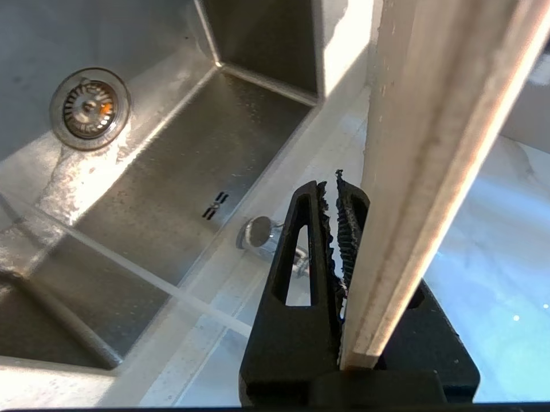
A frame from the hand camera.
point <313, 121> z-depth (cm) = 62.0
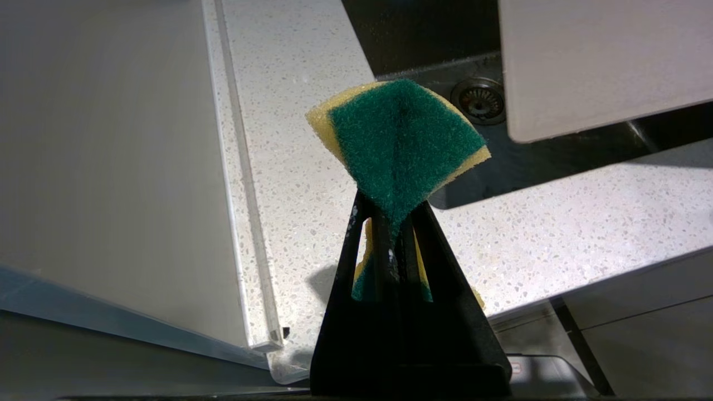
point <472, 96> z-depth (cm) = 70.3
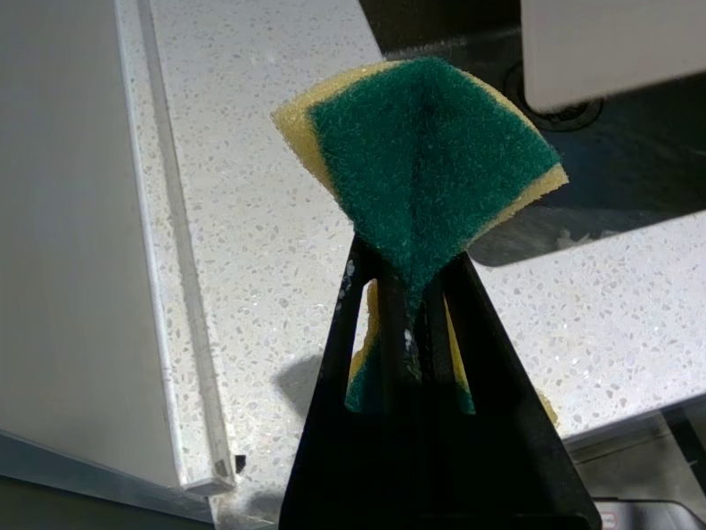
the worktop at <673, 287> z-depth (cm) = 31.6
